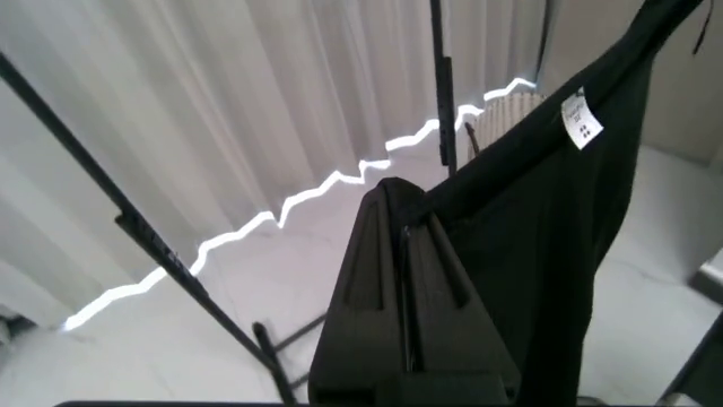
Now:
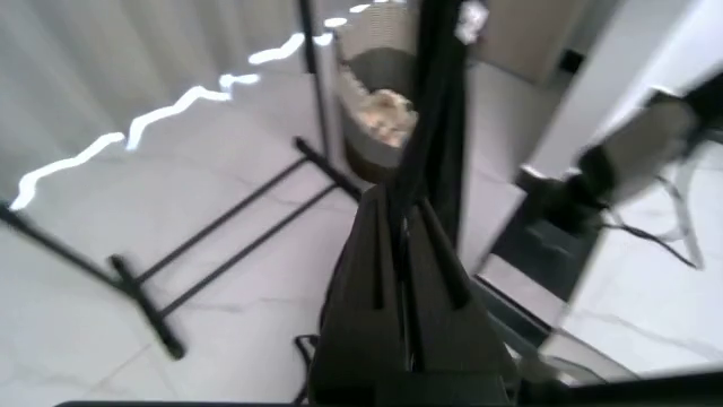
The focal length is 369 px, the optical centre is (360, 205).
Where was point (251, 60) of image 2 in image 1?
[385, 147]
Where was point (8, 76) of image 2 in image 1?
[204, 169]
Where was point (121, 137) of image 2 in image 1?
[271, 215]
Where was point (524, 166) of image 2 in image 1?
[706, 267]
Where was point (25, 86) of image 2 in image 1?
[212, 175]
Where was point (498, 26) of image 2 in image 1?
[652, 105]
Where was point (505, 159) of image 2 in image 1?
[673, 256]
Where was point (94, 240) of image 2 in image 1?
[244, 306]
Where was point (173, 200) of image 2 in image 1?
[309, 275]
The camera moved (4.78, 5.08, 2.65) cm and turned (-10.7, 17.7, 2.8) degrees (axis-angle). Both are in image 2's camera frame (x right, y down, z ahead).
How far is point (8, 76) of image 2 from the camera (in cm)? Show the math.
In image 1: (204, 169)
Lens distortion: too large to triangulate
Depth by eye: about 108.8 cm
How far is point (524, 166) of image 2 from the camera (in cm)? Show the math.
In image 1: (706, 267)
Lens distortion: small
Without the rotation = (706, 267) rotated by (10.7, -17.7, -2.8) degrees = (534, 181)
Shift in y = 181 - 166 = 15 px
Pixels from centre = 181 - 205 = -24 px
Depth = (focal length * move down - pixels from centre * move ahead) / shift = (369 * 5.08 - (-24) * 2.65) / 15 = (1874.52 - (-63.6)) / 15 = 1938.12 / 15 = 129.2 cm
